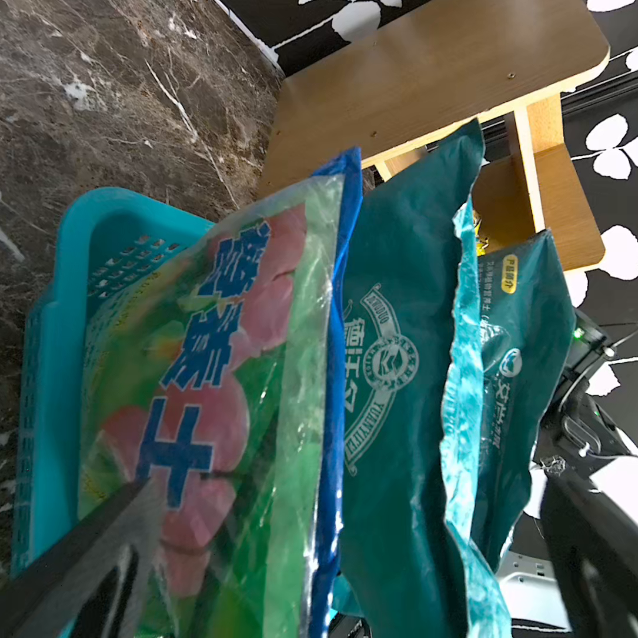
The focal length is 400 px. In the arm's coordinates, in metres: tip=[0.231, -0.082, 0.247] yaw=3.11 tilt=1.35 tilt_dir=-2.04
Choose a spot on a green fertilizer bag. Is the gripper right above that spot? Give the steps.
Green fertilizer bag: pixel (420, 577)
Where the gripper would land: (281, 505)
Offset right in the picture ≈ 0.054 m
Offset up in the picture ≈ -0.015 m
Picture right, in the arm's axes = (cos(yaw), sin(yaw)) = (cos(3.11), sin(3.11)) = (-1.000, 0.032)
Picture up, in the arm's axes = (-sin(yaw), cos(yaw)) = (-0.032, -1.000)
Move = offset right × picture right + offset up × picture up = 0.054 × (-1.000, 0.032) + (-0.015) × (-0.032, -1.000) = (-0.054, 0.017) m
Goal = tip + move = (0.231, -0.082) + (-0.054, 0.017) = (0.177, -0.065) m
Length of the move = √((-0.054)² + 0.017²) = 0.057 m
Lined up (within 0.02 m)? 0.057 ≥ 0.02, so no
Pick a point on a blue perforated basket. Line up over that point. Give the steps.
Blue perforated basket: pixel (122, 232)
Where the gripper would land: (281, 505)
Offset right in the picture ≈ -0.009 m
Offset up in the picture ≈ 0.129 m
Picture right, in the arm's axes = (cos(yaw), sin(yaw)) = (cos(3.11), sin(3.11)) = (-1.000, 0.032)
Picture up, in the arm's axes = (-sin(yaw), cos(yaw)) = (-0.032, -1.000)
Move = offset right × picture right + offset up × picture up = -0.009 × (-1.000, 0.032) + 0.129 × (-0.032, -1.000) = (0.005, -0.129) m
Goal = tip + move = (0.231, -0.082) + (0.005, -0.129) = (0.236, -0.211) m
Length of the move = √(0.005² + (-0.129)²) = 0.129 m
Already lined up (within 0.02 m)? 0.129 ≥ 0.02, so no
